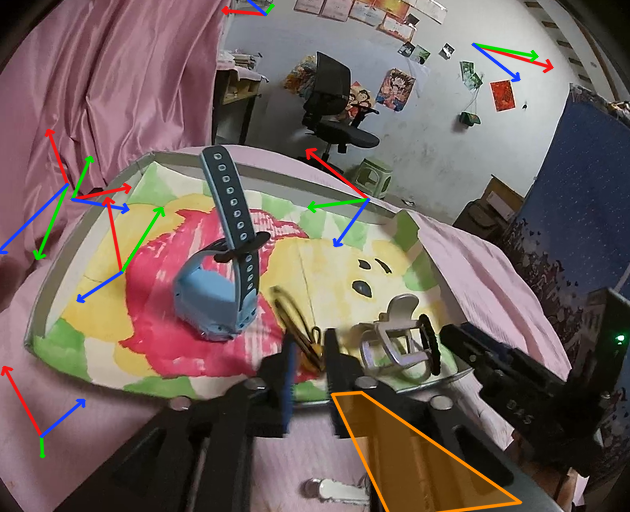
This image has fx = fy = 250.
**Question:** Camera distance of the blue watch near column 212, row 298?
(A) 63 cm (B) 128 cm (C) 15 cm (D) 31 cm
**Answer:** C

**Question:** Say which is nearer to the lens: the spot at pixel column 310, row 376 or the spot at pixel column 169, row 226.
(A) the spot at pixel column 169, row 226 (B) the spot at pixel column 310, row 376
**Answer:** B

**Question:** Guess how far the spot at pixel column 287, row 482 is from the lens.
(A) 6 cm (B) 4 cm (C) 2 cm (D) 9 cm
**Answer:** D

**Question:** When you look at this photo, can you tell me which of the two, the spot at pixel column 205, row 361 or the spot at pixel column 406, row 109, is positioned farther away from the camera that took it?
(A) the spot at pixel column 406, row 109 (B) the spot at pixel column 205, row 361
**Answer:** A

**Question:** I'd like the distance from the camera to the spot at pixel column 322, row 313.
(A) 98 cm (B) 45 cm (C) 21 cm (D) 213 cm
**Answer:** C

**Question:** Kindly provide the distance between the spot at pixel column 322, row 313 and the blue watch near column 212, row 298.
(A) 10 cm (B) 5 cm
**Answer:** A

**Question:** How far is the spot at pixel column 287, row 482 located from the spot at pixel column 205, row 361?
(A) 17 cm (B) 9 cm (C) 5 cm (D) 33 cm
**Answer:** B

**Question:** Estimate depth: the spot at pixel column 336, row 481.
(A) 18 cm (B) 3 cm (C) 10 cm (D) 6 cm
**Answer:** C

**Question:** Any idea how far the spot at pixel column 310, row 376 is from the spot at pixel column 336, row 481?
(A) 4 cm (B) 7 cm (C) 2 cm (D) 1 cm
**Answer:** B

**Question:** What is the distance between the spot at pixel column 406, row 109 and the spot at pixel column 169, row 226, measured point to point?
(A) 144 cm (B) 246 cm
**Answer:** B

